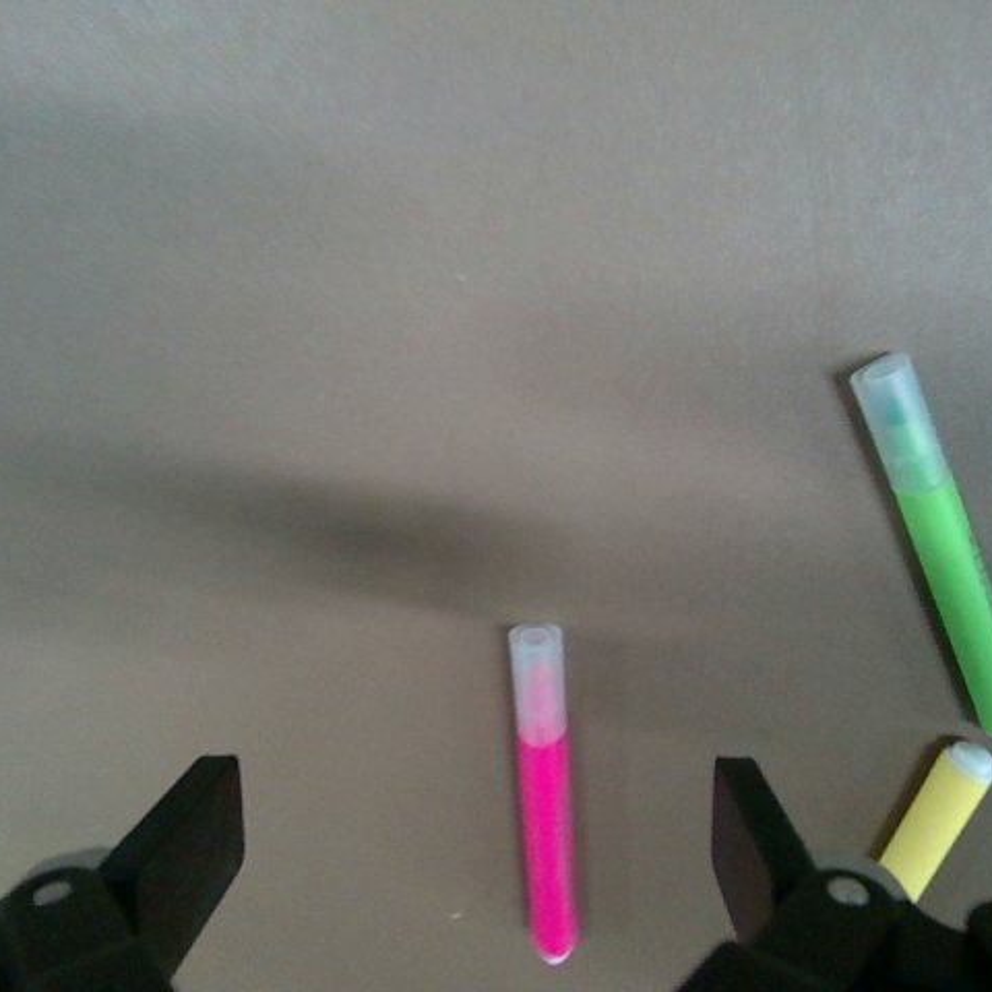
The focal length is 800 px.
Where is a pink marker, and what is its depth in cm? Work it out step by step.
Position in the image: (546, 796)
Opposite edges: (520, 796), (572, 792)
Size in pixels = √((572 - 520)² + (796 - 792)²) = 52 px
Actual size ≈ 1.7 cm
Distance = focal length · actual size / size in pixels = 800 · 1.7 / 52 = 26.2 cm
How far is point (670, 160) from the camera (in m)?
0.19
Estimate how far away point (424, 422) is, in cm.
22.0
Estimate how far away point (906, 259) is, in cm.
20.1
